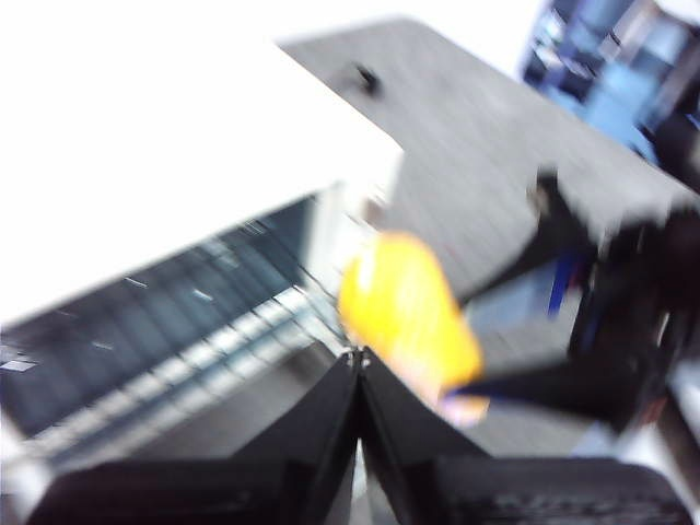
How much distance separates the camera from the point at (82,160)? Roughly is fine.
34 centimeters
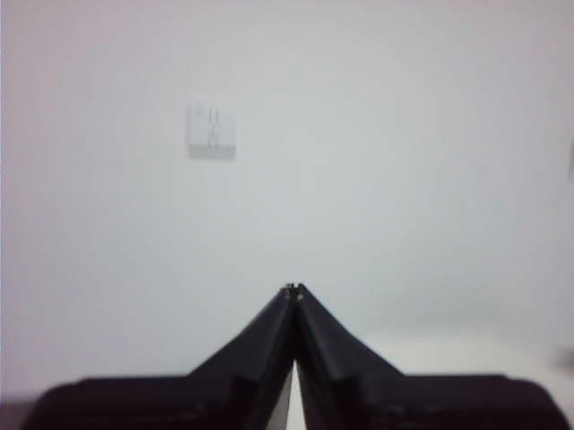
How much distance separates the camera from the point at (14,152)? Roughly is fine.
69 centimeters
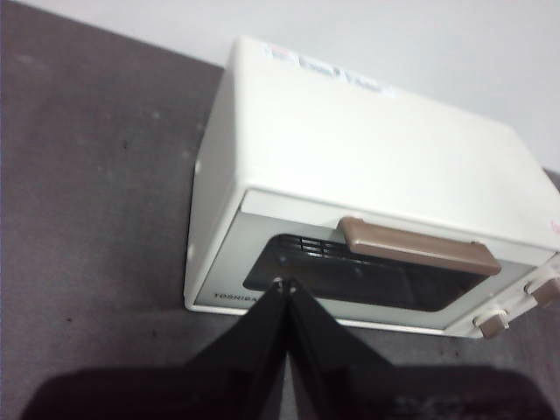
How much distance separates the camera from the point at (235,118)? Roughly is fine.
30 centimeters
